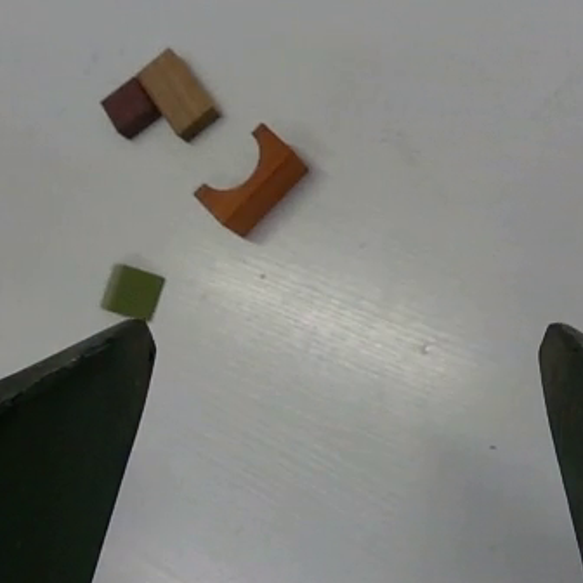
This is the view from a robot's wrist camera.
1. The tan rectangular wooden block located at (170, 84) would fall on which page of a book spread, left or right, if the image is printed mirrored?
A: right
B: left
A
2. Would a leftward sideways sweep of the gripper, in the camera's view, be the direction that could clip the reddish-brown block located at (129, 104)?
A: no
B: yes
B
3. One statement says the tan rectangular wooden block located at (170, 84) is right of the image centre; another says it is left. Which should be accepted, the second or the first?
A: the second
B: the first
A
